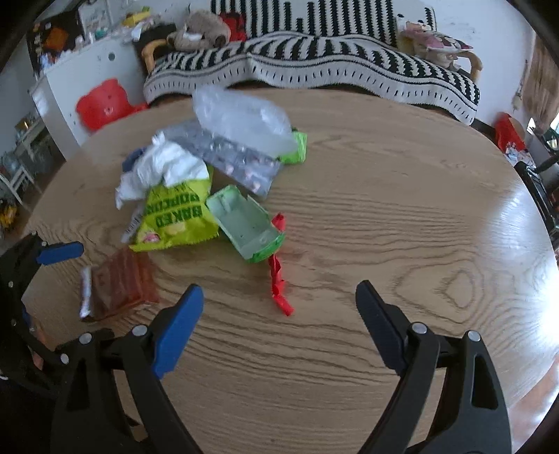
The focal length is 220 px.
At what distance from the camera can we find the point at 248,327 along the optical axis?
5.58 inches

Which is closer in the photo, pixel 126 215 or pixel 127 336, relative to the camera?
pixel 127 336

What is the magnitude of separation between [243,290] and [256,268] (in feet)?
0.07

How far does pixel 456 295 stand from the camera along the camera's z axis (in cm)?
13.5

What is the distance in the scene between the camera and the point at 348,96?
344mm

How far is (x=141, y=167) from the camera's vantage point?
0.525 feet

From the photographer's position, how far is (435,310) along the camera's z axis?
13.2 centimetres

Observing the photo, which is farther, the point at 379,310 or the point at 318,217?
the point at 318,217

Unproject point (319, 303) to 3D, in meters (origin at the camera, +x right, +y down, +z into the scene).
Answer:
(0.028, 0.055, 0.148)

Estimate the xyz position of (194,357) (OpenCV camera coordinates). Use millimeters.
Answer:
(-64, 96, 129)

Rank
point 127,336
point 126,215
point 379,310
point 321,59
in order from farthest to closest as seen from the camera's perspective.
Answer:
point 321,59 → point 126,215 → point 379,310 → point 127,336

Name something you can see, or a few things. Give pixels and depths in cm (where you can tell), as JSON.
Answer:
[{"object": "striped sofa", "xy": [314, 59], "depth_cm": 63.1}, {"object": "red pig-shaped stool", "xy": [101, 103]}, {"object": "clear plastic bag", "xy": [241, 119]}, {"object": "oval wooden table", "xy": [419, 210], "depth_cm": 18.8}, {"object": "blister pack", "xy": [227, 157], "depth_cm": 15.5}, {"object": "twisted red wrapper", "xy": [278, 279], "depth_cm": 15.1}]

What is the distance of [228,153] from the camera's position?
157 millimetres

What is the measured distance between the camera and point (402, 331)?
0.07 m

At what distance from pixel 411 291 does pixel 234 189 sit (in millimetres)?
169

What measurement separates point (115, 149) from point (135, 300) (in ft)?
1.22

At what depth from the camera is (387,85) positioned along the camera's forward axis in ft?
2.08

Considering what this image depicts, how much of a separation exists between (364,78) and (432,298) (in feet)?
2.78
